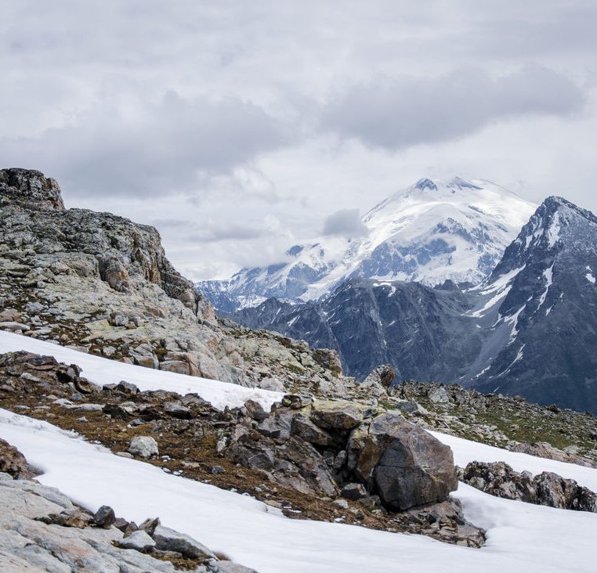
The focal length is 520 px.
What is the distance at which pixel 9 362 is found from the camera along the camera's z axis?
2439 cm

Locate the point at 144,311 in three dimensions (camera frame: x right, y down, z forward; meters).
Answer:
(-12.45, 2.07, 41.83)

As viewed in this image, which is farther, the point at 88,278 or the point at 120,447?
the point at 88,278

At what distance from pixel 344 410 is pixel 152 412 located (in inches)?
317

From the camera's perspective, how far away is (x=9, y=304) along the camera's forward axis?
121 feet

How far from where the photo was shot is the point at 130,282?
49.3 metres

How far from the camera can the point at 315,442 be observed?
2121 centimetres

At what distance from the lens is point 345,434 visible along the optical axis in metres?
21.3

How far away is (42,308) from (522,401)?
67.4 m

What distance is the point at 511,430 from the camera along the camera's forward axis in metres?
57.9

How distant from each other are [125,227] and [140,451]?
4700cm

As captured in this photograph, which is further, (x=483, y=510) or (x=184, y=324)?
(x=184, y=324)

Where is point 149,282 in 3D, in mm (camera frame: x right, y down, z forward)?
(-15055, -339, 52203)

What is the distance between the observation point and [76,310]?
126ft

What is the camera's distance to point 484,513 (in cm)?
1958

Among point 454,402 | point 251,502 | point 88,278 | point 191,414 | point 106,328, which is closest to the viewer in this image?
point 251,502

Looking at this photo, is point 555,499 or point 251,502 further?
point 555,499

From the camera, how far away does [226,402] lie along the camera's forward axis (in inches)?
1098

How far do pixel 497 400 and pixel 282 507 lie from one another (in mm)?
69281

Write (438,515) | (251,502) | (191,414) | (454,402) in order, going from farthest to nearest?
(454,402), (191,414), (438,515), (251,502)

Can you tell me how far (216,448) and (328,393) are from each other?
28609 millimetres

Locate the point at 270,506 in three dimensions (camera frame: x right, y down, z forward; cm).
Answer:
(-83, 660, 1546)

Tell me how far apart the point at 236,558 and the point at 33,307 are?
107 feet
